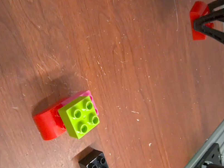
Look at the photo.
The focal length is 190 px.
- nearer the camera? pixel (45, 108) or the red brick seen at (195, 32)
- That's pixel (45, 108).
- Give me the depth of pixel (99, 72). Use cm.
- Somewhere near 28.1cm.
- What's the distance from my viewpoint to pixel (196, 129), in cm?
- Depth: 47.5cm.
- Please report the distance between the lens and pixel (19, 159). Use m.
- The camera is 0.193m from pixel (19, 159).
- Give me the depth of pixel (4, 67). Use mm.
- Roughly 192mm from the viewpoint.
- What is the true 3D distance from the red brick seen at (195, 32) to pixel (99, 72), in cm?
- 20.6cm or so.
